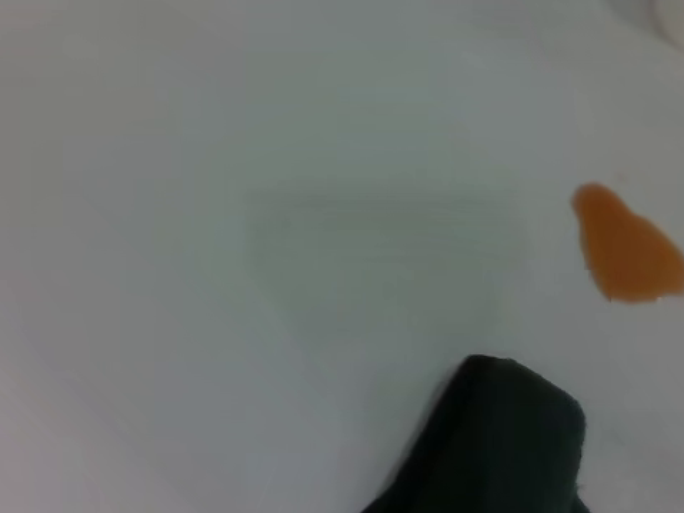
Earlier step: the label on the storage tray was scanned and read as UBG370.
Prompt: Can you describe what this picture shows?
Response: A blurry view of a pale surface with a small orange shape on the right, a dark black shape at the bottom, and a bit of something whitish in the top right corner.

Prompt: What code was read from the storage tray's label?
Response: UBG370

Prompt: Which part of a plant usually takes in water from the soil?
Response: The roots

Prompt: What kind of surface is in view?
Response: It is a plain, pale grey or whitish surface.

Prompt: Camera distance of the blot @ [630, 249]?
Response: 32.9 cm.

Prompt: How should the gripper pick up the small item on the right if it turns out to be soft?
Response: Gently, with a light grip

